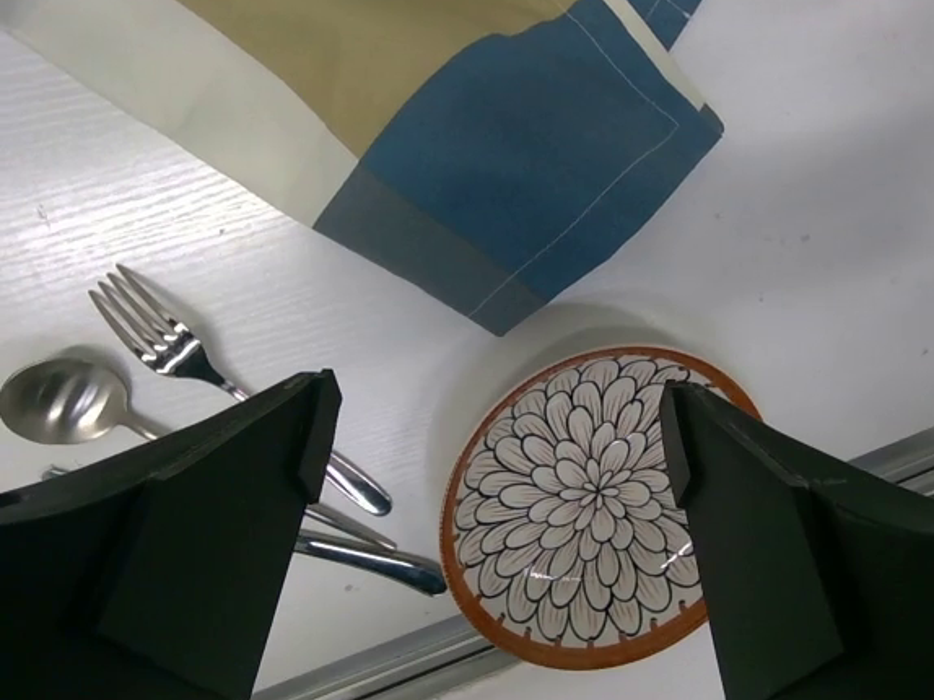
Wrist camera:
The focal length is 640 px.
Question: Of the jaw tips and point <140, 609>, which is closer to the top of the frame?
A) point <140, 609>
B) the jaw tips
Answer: B

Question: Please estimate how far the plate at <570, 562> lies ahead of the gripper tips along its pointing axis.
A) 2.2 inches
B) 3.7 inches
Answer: A

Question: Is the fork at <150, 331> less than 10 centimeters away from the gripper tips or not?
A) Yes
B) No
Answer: B

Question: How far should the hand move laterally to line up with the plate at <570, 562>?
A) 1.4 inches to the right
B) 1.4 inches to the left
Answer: A

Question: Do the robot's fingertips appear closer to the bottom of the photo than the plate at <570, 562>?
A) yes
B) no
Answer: B

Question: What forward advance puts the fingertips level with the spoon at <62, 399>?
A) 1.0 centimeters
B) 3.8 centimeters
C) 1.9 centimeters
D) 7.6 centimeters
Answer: D

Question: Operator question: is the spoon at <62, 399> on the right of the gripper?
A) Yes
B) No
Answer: B

